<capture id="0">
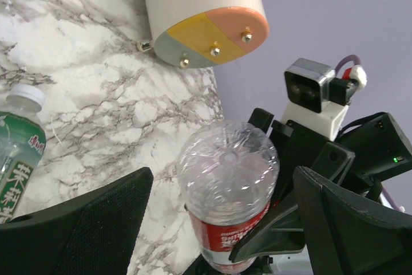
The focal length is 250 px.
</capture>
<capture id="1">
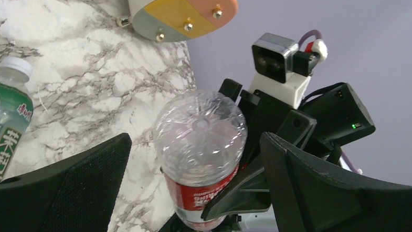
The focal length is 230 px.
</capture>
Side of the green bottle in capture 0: left.
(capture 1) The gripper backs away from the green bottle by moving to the right.
